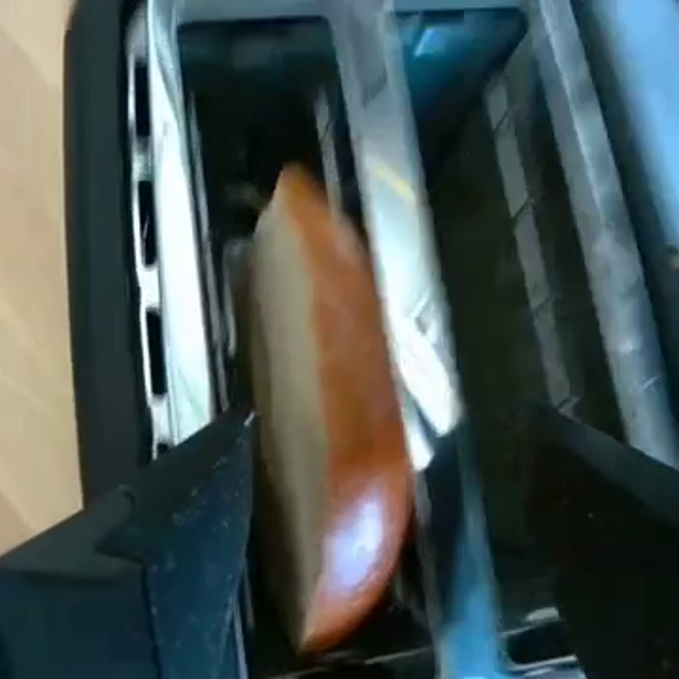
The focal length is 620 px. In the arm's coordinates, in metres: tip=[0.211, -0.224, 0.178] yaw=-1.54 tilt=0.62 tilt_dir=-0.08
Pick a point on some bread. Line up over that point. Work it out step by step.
Bread: pixel (331, 474)
Where the gripper would land: (362, 447)
Offset right in the picture ≈ -0.006 m
Offset up in the picture ≈ -0.005 m
Picture right, in the arm's axes = (cos(yaw), sin(yaw)) = (cos(-1.54), sin(-1.54)) = (0.031, -1.000)
Picture up, in the arm's axes = (-sin(yaw), cos(yaw)) = (1.000, 0.031)
Move = offset right × picture right + offset up × picture up = -0.006 × (0.031, -1.000) + (-0.005) × (1.000, 0.031) = (-0.005, 0.006) m
New position = tip + move = (0.211, -0.224) + (-0.005, 0.006) = (0.206, -0.218) m
Length of the move = √((-0.005)² + 0.006²) = 0.008 m
Lined up before moving (within 0.02 m)? 0.008 < 0.02, so yes
